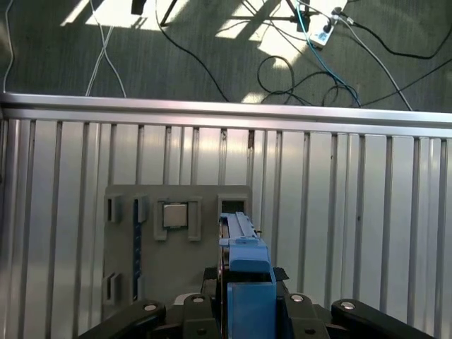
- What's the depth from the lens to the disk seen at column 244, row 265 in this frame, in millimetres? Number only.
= 128
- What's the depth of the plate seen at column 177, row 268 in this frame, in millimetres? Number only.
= 391
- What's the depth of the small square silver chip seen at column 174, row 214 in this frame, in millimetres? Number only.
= 384
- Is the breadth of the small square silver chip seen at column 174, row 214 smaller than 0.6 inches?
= nope
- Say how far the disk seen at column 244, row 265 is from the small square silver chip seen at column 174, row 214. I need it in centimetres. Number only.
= 27
